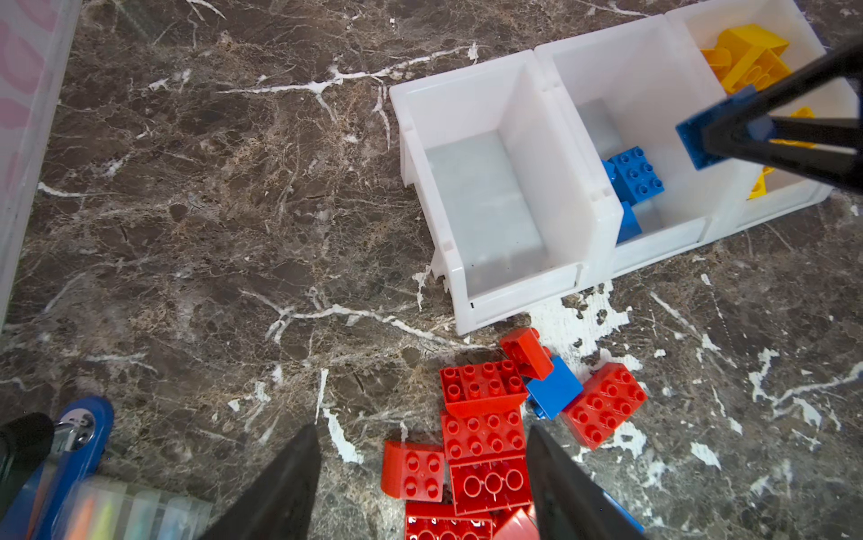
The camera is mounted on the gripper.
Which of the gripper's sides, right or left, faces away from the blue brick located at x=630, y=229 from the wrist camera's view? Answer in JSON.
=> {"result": "left"}
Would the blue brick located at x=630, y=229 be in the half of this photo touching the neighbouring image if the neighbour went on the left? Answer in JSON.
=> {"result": "no"}
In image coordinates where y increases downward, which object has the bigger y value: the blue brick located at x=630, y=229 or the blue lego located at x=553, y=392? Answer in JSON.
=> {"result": "the blue lego"}
